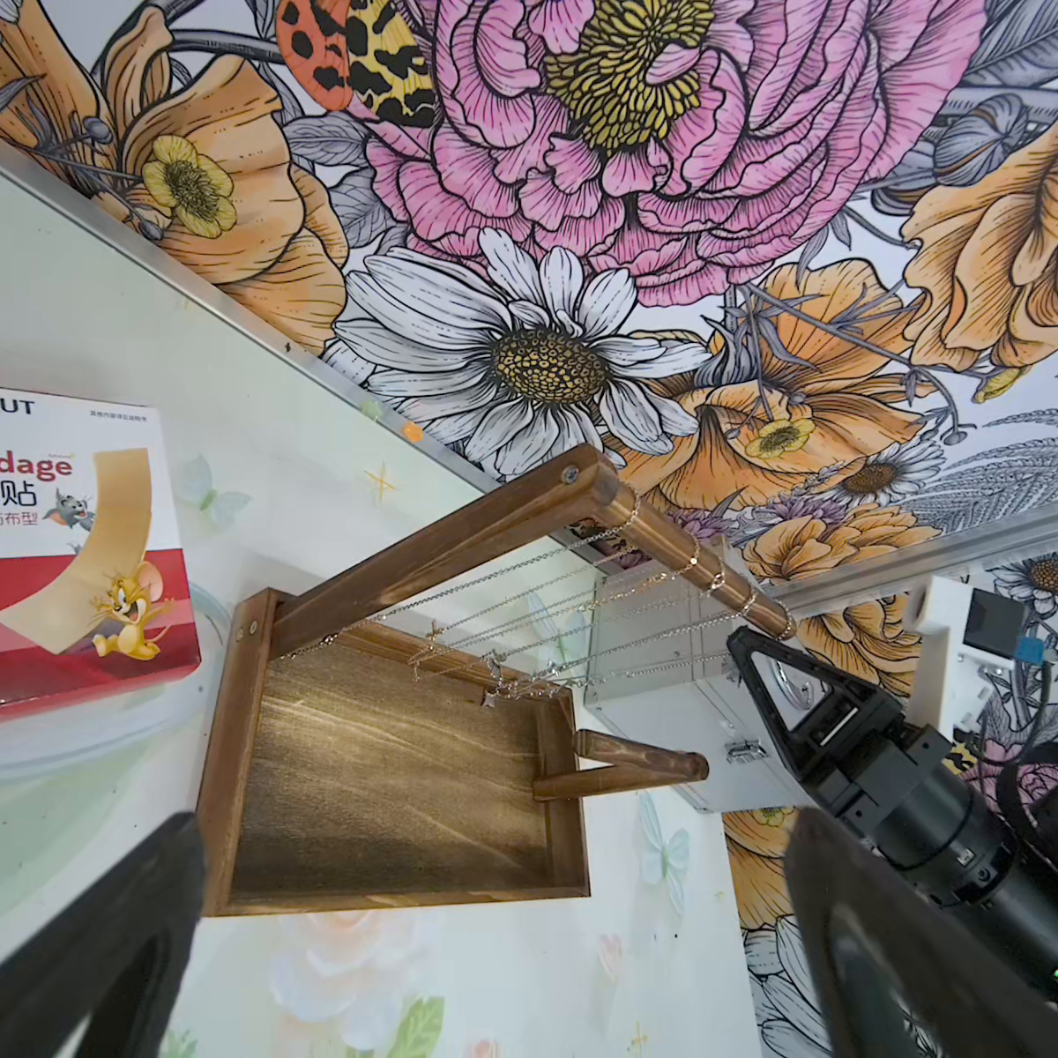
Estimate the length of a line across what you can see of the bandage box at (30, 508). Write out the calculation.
Real size ≈ 13.3 cm
Opposite edges: (22, 390), (44, 708)
Size in pixels = √((44 − 22)² + (708 − 390)²) = 319 px
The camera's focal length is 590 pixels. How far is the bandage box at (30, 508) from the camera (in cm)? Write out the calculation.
Depth = focal length × real size ÷ size in pixels = 590 × 13.3 ÷ 319 = 24.6 cm
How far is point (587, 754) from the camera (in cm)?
33.9
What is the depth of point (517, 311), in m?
0.470
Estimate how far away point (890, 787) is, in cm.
29.5
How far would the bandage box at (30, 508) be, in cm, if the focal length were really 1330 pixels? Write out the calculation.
Depth = focal length × real size ÷ size in pixels = 1330 × 13.3 ÷ 319 = 55.5 cm
